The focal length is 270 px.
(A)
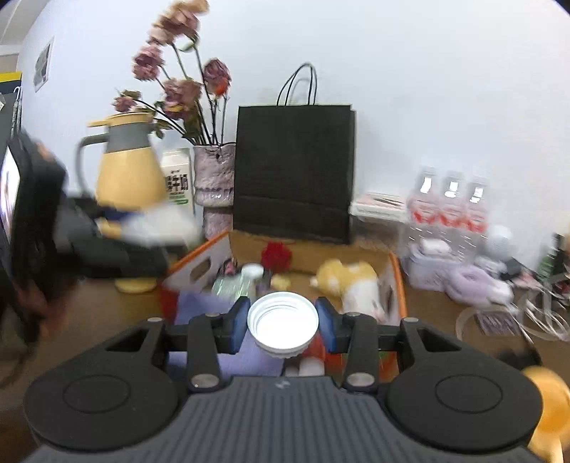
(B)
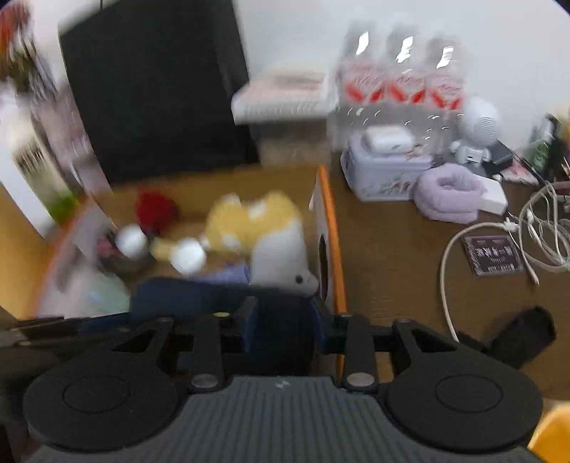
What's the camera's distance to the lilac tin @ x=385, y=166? It's 29.2 centimetres away.
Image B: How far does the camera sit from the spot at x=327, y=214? Roughly 22.8 centimetres.
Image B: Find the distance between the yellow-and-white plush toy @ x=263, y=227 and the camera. It's roughly 24.7 centimetres from the lens.
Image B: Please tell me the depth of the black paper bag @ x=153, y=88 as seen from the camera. Close to 25.7 centimetres.
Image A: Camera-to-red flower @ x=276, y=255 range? Approximately 48.9 centimetres.
